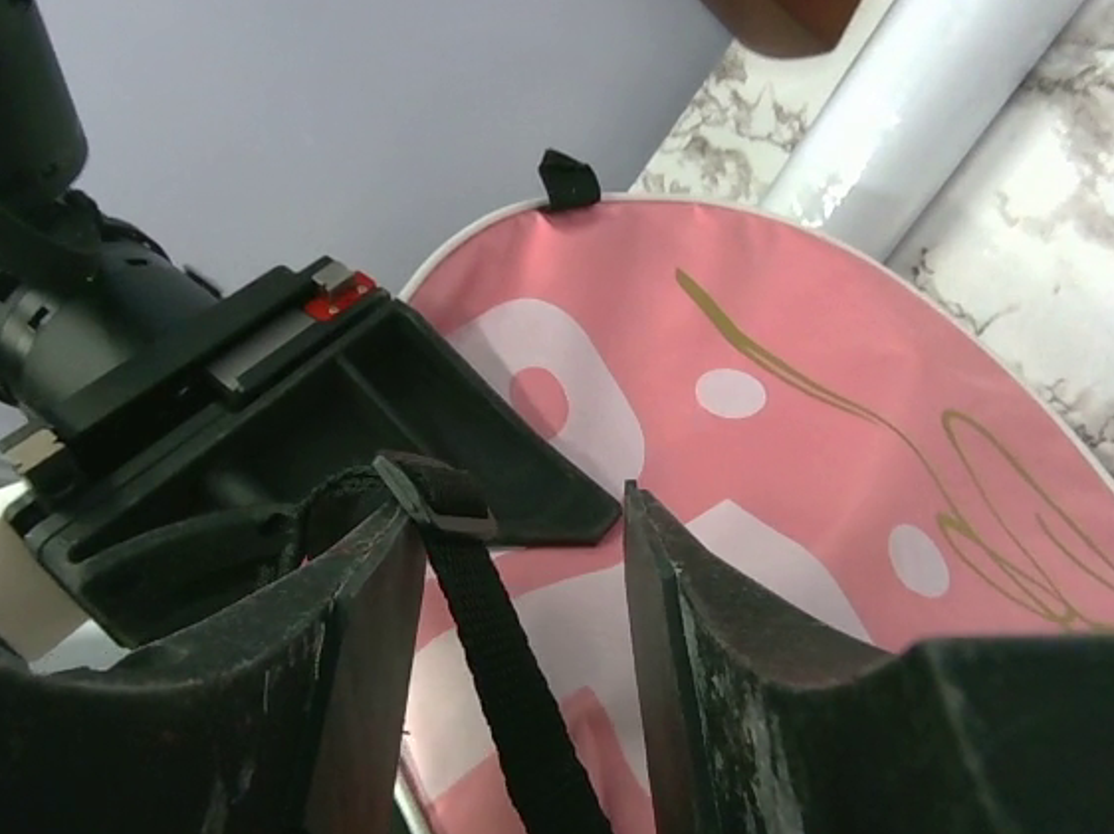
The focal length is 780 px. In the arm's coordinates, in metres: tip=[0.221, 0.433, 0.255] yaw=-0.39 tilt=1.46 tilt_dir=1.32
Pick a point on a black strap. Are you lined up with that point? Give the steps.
Black strap: pixel (548, 785)
Going straight down, the gripper lands at: (1067, 657)
Gap right in the image ≈ -0.006 m
Gap up in the image ≈ -0.048 m
Image right, in the arm's axes = (cos(yaw), sin(yaw)) = (cos(-0.39), sin(-0.39)) = (0.925, -0.380)
Image up, in the arm's axes = (-sin(yaw), cos(yaw)) = (0.380, 0.925)
Move = gap right × image right + gap up × image up = -0.006 × (0.925, -0.380) + (-0.048) × (0.380, 0.925) = (-0.024, -0.042) m
New position = tip + move = (0.221, 0.433) + (-0.024, -0.042) = (0.197, 0.391) m
Distance to move = √((-0.024)² + (-0.042)²) = 0.048 m
Lined up (within 0.02 m)? 0.048 ≥ 0.02, so no
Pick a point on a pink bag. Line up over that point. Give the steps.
Pink bag: pixel (702, 351)
Going straight down, the gripper lands at: (1067, 657)
Gap right in the image ≈ -0.012 m
Gap up in the image ≈ 0.072 m
Image right, in the arm's axes = (cos(yaw), sin(yaw)) = (cos(-0.39), sin(-0.39)) = (0.925, -0.380)
Image up, in the arm's axes = (-sin(yaw), cos(yaw)) = (0.380, 0.925)
Move = gap right × image right + gap up × image up = -0.012 × (0.925, -0.380) + 0.072 × (0.380, 0.925) = (0.016, 0.071) m
New position = tip + move = (0.221, 0.433) + (0.016, 0.071) = (0.237, 0.504) m
Distance to move = √(0.016² + 0.071²) = 0.073 m
Lined up to begin with (within 0.02 m)? 0.073 ≥ 0.02, so no
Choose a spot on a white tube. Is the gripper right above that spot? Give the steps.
White tube: pixel (984, 4)
Going straight down, the gripper lands at: (1067, 657)
Gap right in the image ≈ 0.070 m, after correcting for the viewing angle (in raw pixels, the point is left of the landing spot)
Gap up in the image ≈ 0.244 m
Image right, in the arm's axes = (cos(yaw), sin(yaw)) = (cos(-0.39), sin(-0.39)) = (0.925, -0.380)
Image up, in the arm's axes = (-sin(yaw), cos(yaw)) = (0.380, 0.925)
Move = gap right × image right + gap up × image up = 0.070 × (0.925, -0.380) + 0.244 × (0.380, 0.925) = (0.157, 0.199) m
New position = tip + move = (0.221, 0.433) + (0.157, 0.199) = (0.378, 0.632) m
Distance to move = √(0.157² + 0.199²) = 0.253 m
Lined up (within 0.02 m)? 0.253 ≥ 0.02, so no
